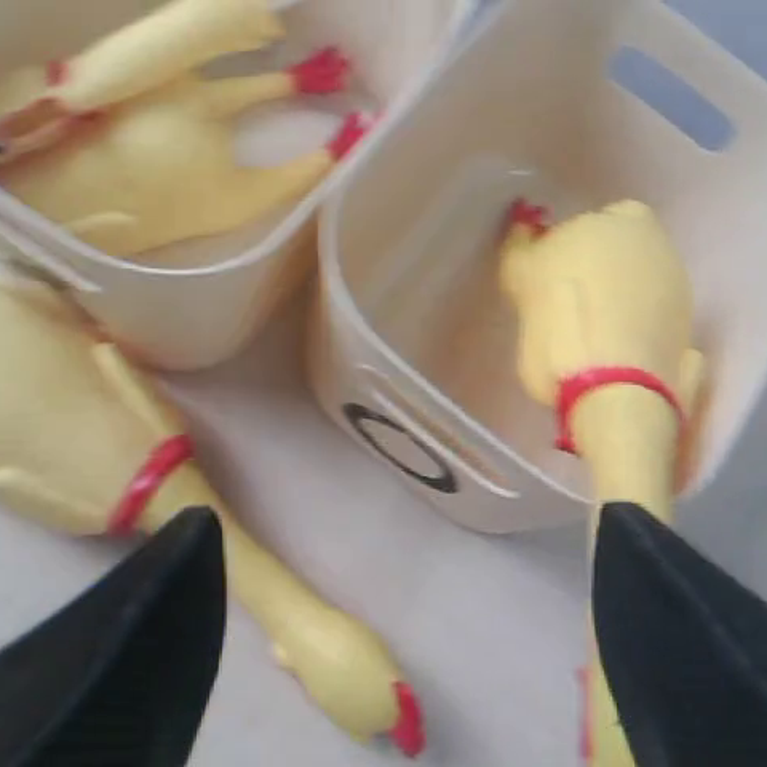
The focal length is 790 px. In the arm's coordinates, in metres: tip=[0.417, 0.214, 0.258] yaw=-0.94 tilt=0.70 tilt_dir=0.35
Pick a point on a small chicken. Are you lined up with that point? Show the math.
Small chicken: pixel (146, 176)
Going straight down, the gripper lands at: (268, 588)
Gap right in the image ≈ -0.071 m
Gap up in the image ≈ 0.182 m
Image right, in the arm's axes = (cos(yaw), sin(yaw)) = (cos(-0.94), sin(-0.94)) = (0.590, -0.808)
Image up, in the arm's axes = (-sin(yaw), cos(yaw)) = (0.808, 0.590)
Move = gap right × image right + gap up × image up = -0.071 × (0.590, -0.808) + 0.182 × (0.808, 0.590) = (0.105, 0.165) m
Goal = tip + move = (0.417, 0.214) + (0.105, 0.165) = (0.522, 0.379) m
Distance to move = √(0.105² + 0.165²) = 0.196 m
Lined up (within 0.02 m)? 0.196 ≥ 0.02, so no
